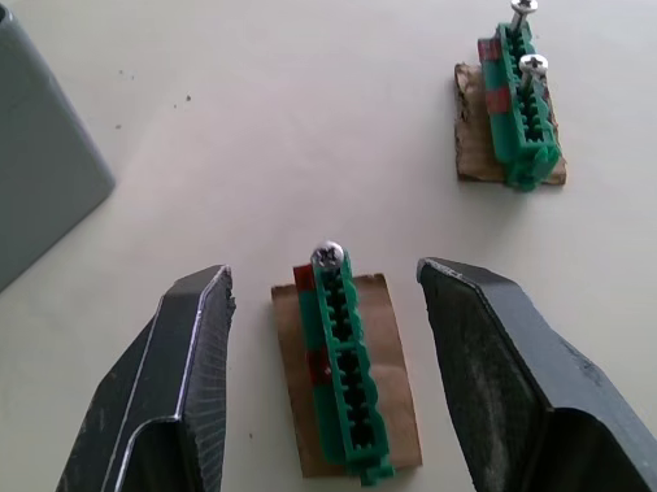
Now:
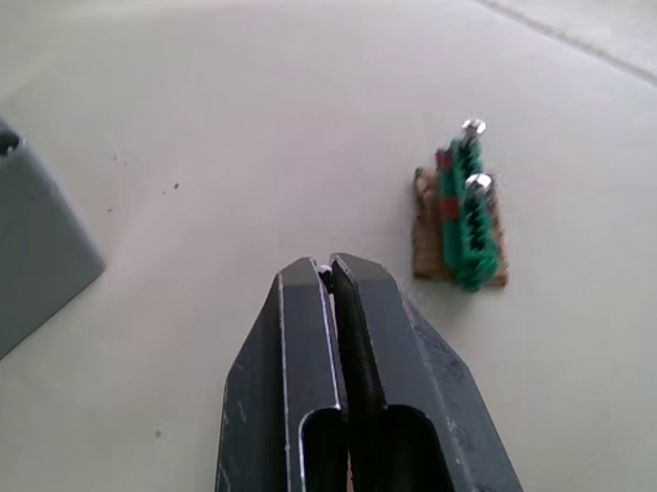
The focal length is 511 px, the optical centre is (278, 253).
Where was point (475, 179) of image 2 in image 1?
[532, 57]
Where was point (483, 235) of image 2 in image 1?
[539, 124]
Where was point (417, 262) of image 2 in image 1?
[461, 163]
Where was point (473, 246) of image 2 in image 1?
[527, 137]
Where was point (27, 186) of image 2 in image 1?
[18, 70]
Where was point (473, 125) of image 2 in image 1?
[524, 0]
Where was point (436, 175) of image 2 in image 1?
[479, 70]
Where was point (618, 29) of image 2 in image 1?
out of view
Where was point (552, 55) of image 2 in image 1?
out of view
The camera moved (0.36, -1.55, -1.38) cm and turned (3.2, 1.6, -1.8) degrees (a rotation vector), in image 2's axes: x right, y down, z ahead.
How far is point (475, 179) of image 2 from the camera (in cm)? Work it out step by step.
Same point in image 1: (532, 57)
Lens distortion: small
Without the rotation = (532, 57) rotated by (-3.2, -1.6, 1.8) degrees = (515, 99)
Parallax in y = 99 - 179 = -80 px
Pixels from centre = 99 - 253 = -154 px
Depth = (focal length * move down - pixels from centre * move ahead) / parallax = (511 * (-1.55) - (-154) * (-1.38)) / (-80) = (-792.05 - 212.52) / (-80) = -1004.57 / (-80) = 12.6 cm
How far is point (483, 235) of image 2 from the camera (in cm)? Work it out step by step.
Same point in image 1: (539, 124)
Lens distortion: small
Without the rotation = (539, 124) rotated by (-3.2, -1.6, 1.8) degrees = (522, 163)
Parallax in y = 163 - 235 = -72 px
Pixels from centre = 163 - 253 = -90 px
Depth = (focal length * move down - pixels from centre * move ahead) / parallax = (511 * (-1.55) - (-90) * (-1.38)) / (-72) = (-792.05 - 124.2) / (-72) = -916.25 / (-72) = 12.7 cm
